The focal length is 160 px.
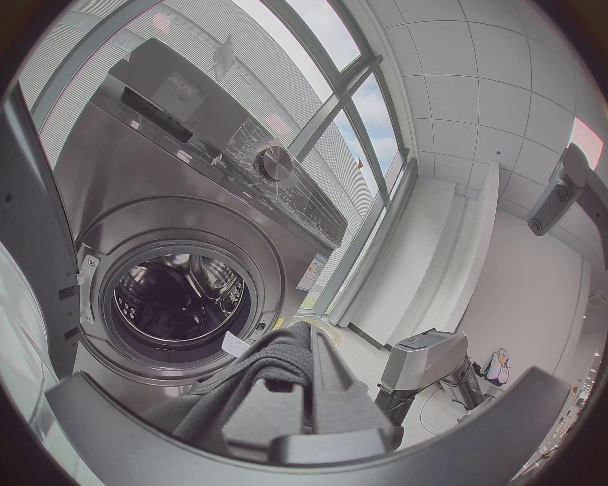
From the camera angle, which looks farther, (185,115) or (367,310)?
(367,310)

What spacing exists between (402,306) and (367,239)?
1073 millimetres

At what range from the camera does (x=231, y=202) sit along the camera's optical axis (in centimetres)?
24.3

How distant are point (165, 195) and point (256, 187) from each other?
136 millimetres

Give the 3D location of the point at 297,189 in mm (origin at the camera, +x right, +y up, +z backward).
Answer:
(-11, 102, -311)

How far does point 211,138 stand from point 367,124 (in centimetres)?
183.7

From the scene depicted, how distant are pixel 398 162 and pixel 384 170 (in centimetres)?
38.3

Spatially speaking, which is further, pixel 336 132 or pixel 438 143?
pixel 438 143

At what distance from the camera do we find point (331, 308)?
7.098ft

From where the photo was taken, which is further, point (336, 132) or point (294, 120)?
point (336, 132)

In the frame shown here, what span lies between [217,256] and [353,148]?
170.0cm

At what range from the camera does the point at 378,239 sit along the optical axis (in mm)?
2175

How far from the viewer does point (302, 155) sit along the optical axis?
1022mm

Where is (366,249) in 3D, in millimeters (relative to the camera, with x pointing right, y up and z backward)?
(884, -98, -2214)

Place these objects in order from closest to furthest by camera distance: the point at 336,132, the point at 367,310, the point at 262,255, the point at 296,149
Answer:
the point at 262,255, the point at 296,149, the point at 336,132, the point at 367,310

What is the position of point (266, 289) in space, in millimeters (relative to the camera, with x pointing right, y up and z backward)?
(-86, -109, -366)

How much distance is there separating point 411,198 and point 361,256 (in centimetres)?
133.1

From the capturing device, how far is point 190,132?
0.531 feet

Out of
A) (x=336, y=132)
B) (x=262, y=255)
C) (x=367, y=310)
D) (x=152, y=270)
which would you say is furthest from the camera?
(x=367, y=310)

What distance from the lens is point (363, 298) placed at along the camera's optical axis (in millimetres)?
2280

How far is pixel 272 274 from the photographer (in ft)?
1.181

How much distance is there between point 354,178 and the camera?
1691 mm

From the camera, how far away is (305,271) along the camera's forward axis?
1.379ft
